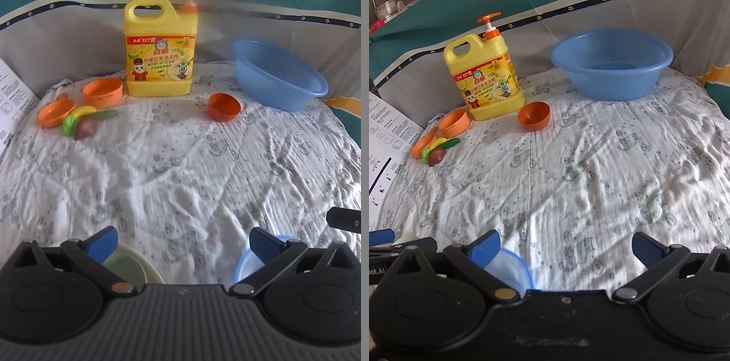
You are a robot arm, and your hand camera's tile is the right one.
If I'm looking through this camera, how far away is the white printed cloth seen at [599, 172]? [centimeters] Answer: 29.9 cm
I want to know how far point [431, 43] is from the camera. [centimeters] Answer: 49.9 cm
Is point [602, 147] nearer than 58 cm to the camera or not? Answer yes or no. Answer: Yes
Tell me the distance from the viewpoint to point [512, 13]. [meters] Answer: 0.429 m
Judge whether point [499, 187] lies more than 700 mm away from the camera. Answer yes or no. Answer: No
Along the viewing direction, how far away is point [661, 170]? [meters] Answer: 0.269 m
